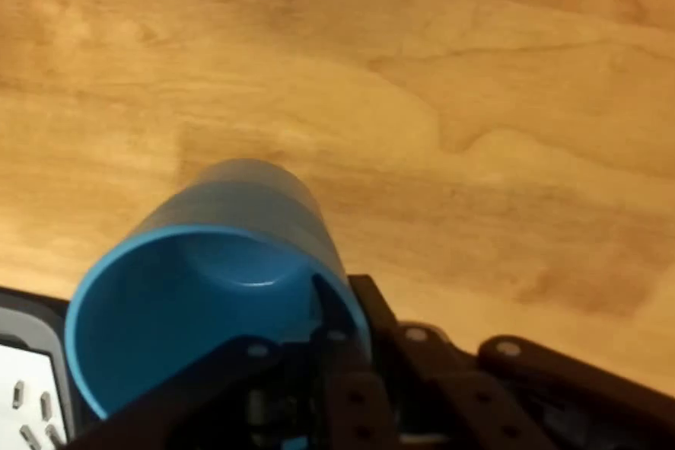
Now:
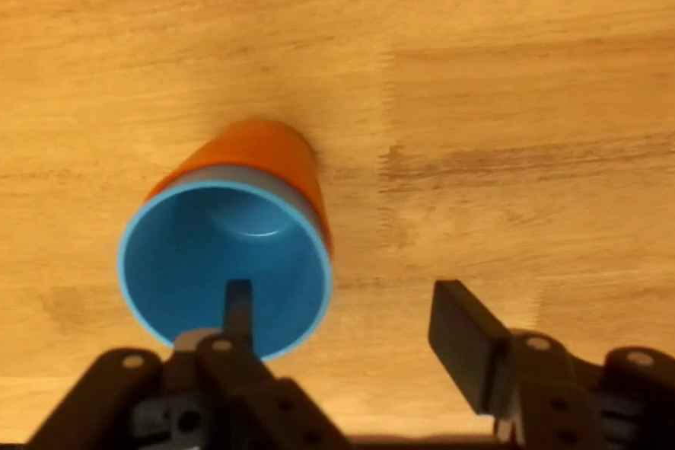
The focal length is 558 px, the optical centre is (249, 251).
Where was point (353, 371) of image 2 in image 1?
[3, 191]
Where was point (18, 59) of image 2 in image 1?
out of view
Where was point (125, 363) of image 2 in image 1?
on the gripper
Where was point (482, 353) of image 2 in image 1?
on the gripper
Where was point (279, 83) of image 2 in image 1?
out of view
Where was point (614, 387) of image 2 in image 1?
on the gripper
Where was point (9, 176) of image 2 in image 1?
out of view
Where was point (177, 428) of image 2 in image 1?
on the gripper
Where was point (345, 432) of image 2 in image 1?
[2, 261]
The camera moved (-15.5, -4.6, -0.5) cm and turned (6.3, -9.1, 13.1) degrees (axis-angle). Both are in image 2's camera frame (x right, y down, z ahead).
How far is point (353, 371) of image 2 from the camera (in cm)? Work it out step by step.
In image 1: (3, 191)
Lens distortion: small
With the camera's turn undone = (3, 191) rotated by (-6.3, 9.1, -13.1) degrees = (102, 298)
Shift in x = 102 - 353 = -251 px
Pixels from centre = 102 - 249 = -147 px
Depth = (focal length · move right - pixels from centre · move ahead) / shift = (558 · (-15.5) - (-147) · (-0.5)) / (-251) = (-8649 - 73.5) / (-251) = -8722.5 / (-251) = 34.8 cm
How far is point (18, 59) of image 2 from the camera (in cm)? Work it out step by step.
In image 1: out of view, so can't triangulate
Estimated depth ≈ 27.4 cm
